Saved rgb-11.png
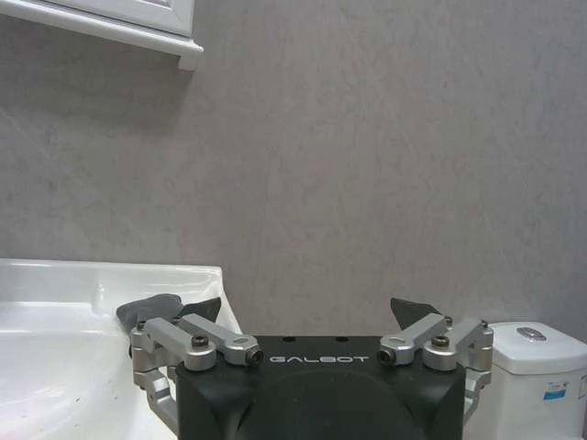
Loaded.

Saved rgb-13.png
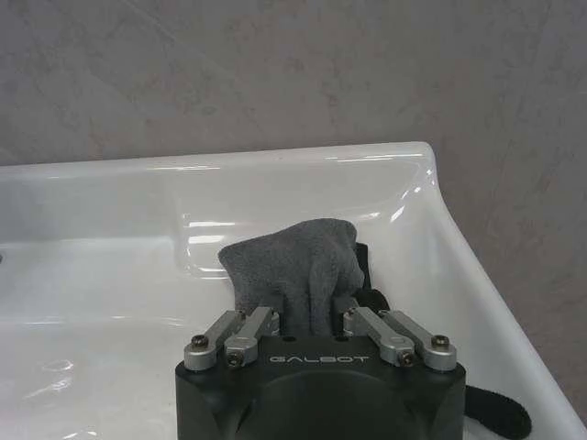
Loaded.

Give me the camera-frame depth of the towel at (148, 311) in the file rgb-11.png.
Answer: Roughly 22.4 in.
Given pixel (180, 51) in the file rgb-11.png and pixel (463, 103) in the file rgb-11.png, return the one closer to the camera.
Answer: It's pixel (180, 51) in the file rgb-11.png.
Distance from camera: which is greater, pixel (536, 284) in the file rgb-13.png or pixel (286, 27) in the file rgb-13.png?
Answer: Pixel (536, 284) in the file rgb-13.png sits farther back.
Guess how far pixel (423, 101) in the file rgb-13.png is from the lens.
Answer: Approximately 11.5 in.
